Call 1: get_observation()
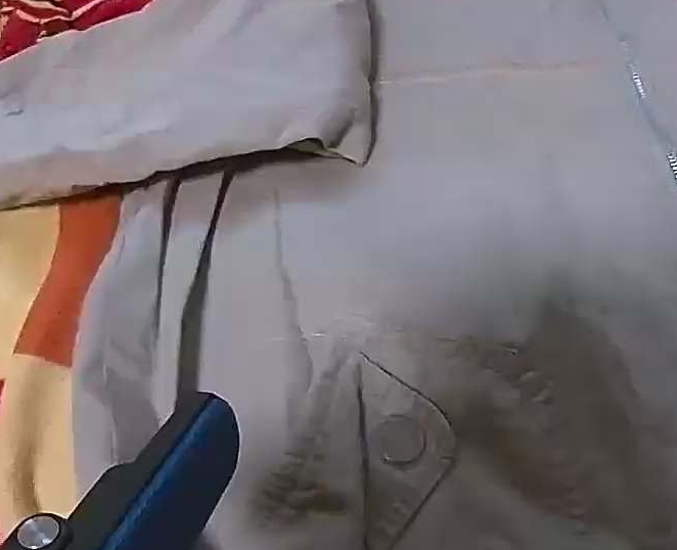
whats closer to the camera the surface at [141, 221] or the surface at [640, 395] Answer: surface at [640, 395]
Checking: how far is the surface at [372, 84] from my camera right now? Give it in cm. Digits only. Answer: 29.7
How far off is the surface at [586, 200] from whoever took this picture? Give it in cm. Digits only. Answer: 22.1
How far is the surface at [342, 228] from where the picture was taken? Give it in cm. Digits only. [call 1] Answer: 23.7
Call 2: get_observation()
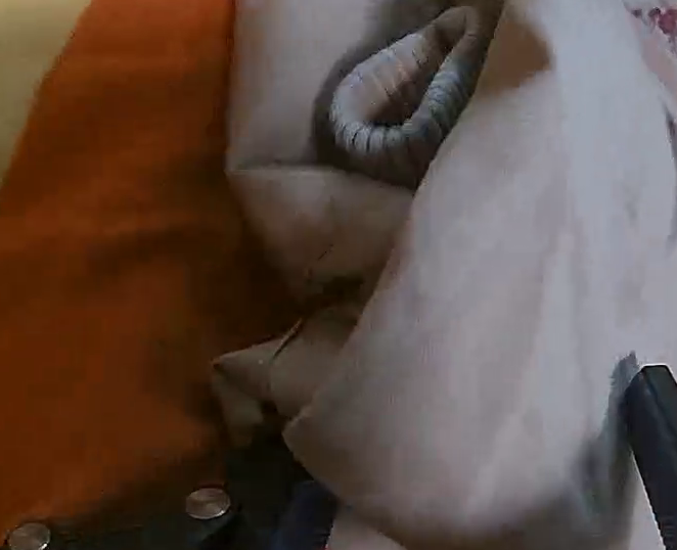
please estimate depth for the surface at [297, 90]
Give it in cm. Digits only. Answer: 12.6
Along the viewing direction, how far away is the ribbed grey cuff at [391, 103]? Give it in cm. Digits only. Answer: 12.3
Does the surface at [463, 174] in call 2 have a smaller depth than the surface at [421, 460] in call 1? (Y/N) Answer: Y
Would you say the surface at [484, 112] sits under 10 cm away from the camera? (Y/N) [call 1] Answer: N
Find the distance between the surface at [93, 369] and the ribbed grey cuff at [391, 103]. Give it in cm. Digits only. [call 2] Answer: 7.6
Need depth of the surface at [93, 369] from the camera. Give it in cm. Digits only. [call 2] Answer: 10.4
